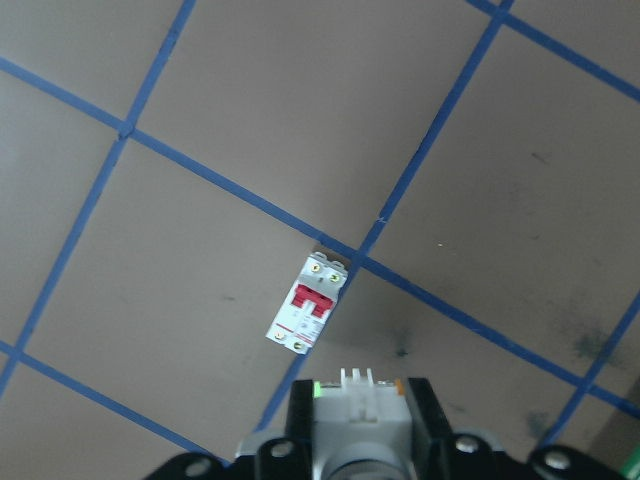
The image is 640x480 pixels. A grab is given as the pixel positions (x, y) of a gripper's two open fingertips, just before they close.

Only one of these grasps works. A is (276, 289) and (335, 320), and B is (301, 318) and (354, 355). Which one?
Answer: A

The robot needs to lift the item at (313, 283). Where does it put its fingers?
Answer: [[276, 288], [336, 320]]

